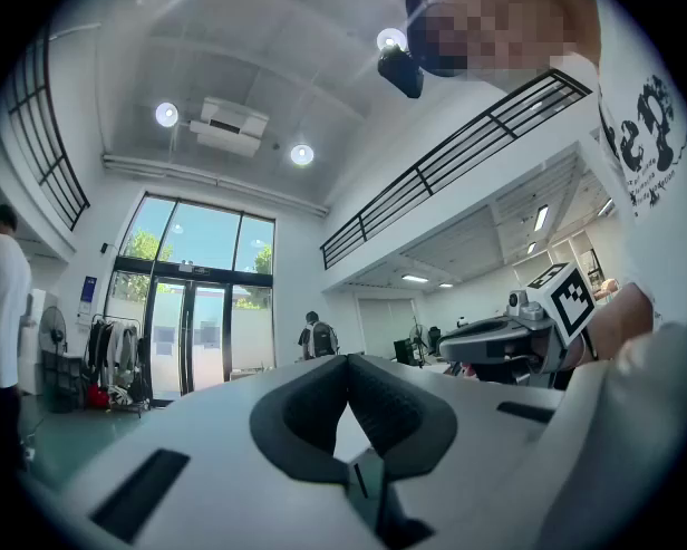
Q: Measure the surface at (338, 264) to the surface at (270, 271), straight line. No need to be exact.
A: 204 centimetres
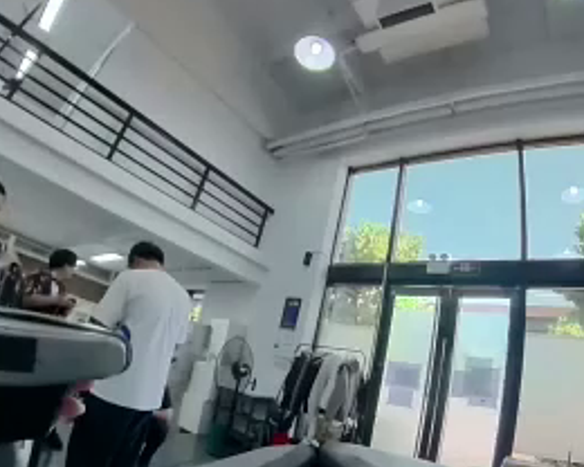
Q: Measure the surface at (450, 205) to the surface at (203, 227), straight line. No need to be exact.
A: 405 centimetres
